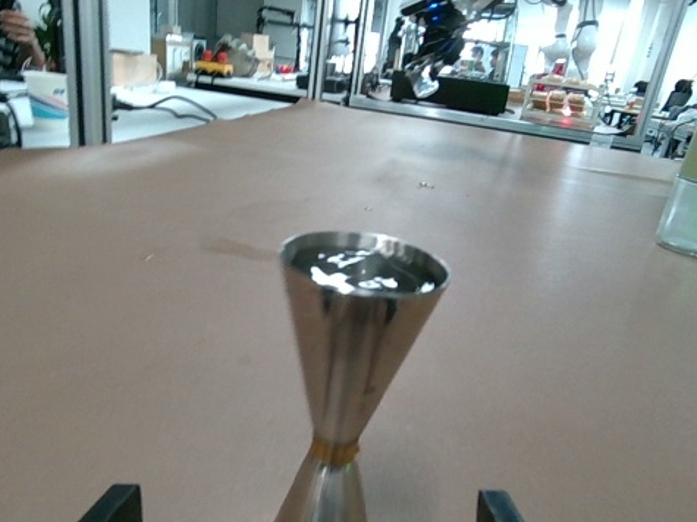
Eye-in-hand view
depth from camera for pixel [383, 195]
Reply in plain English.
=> From the lens, pixel [383, 195] is about 76.7cm away.
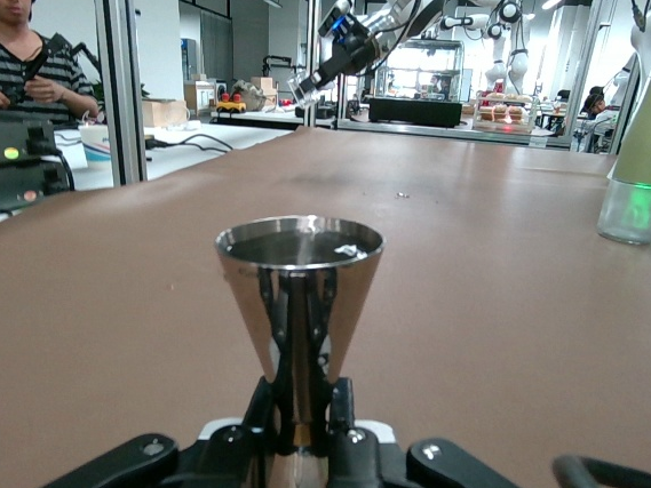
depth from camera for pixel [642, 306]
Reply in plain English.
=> From the lens, pixel [642, 306] is about 43.2cm away.
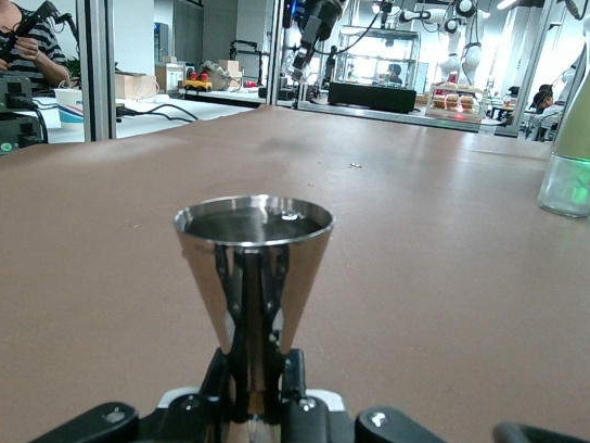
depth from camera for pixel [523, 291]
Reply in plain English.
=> From the lens, pixel [523, 291] is about 37.8cm away.
